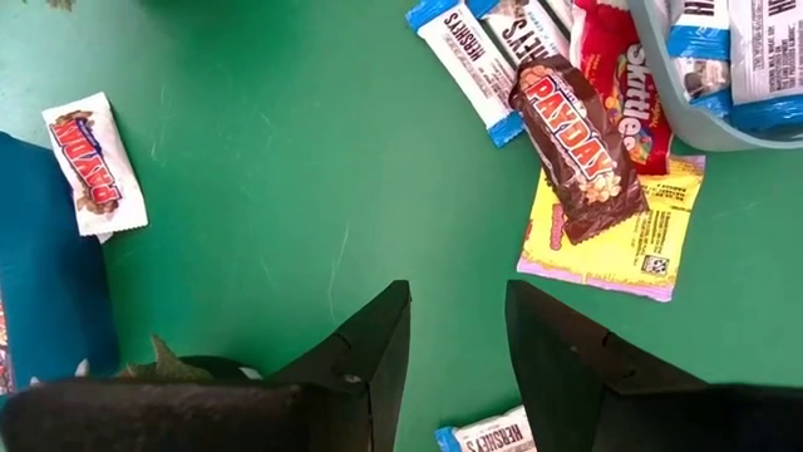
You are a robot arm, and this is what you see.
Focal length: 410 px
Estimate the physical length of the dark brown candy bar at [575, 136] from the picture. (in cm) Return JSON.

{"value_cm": 9.2}

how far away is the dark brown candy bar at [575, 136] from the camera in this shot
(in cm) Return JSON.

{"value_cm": 19.3}

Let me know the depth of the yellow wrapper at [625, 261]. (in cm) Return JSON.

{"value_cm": 21.4}

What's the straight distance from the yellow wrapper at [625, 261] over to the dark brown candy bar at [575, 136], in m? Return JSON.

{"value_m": 0.074}

